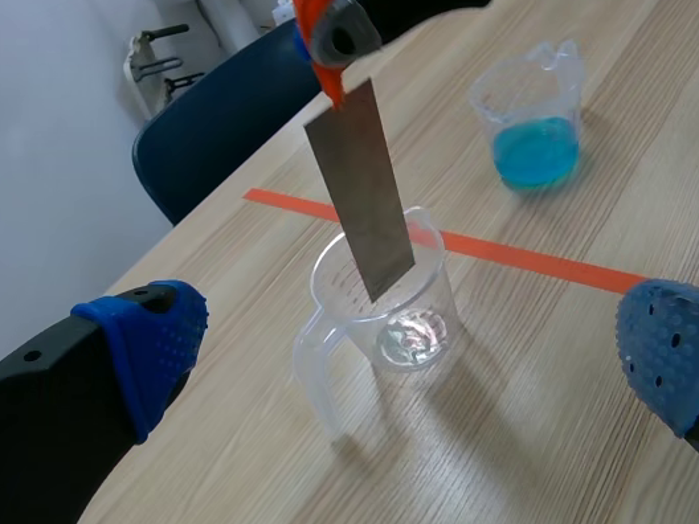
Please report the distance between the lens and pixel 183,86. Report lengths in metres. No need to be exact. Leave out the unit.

2.62

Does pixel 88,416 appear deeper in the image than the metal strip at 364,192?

no

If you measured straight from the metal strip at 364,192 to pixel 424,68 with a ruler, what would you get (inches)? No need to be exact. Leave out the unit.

19

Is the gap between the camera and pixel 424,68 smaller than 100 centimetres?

yes

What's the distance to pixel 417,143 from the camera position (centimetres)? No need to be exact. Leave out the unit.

59

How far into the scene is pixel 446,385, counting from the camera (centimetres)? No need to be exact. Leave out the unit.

36

